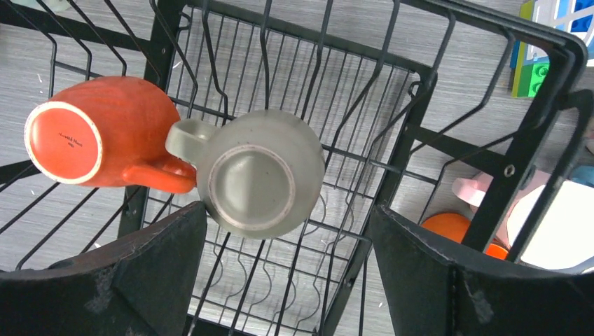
Question: Supposing the image were spun a quarter turn twice, would the grey cup @ column 259, row 171 lie to the right or left of the orange cup @ column 91, row 139?
Answer: Left

Question: Sweeping your eyes across this photo in one direction, from which side, left or right, should you start so that the orange cup @ column 91, row 139 is seen before the grey cup @ column 259, row 171?
Answer: Left

